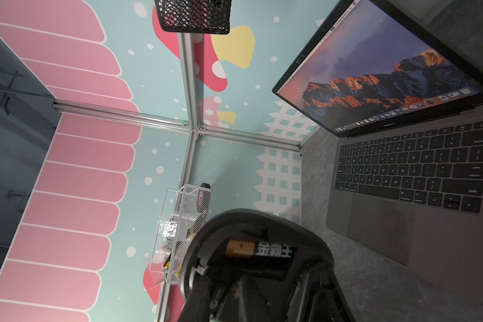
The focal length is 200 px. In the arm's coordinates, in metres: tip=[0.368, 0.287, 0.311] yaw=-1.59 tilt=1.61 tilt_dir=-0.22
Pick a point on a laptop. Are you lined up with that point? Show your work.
Laptop: at (418, 116)
Where the gripper would land if lowered straight down: right of the picture
Error right in the picture ≈ 0.127 m (measured in the arm's xy plane; from this camera angle, the point appears left of the landing spot)
Error up in the picture ≈ 0.250 m
Picture right, in the arm's axes = (cos(yaw), sin(yaw)) = (cos(-1.59), sin(-1.59)) = (-0.019, -1.000)
Picture up, in the arm's axes = (-sin(yaw), cos(yaw)) = (1.000, -0.019)
Move = error right · picture right + error up · picture up = 0.127 · (-0.019, -1.000) + 0.250 · (1.000, -0.019) = (0.248, -0.132) m
Target = tip + move = (0.368, 0.287) + (0.248, -0.132) = (0.616, 0.155) m
Distance to move = √(0.248² + (-0.132)²) = 0.281 m
Lined up (within 0.02 m)? 0.281 ≥ 0.02, so no
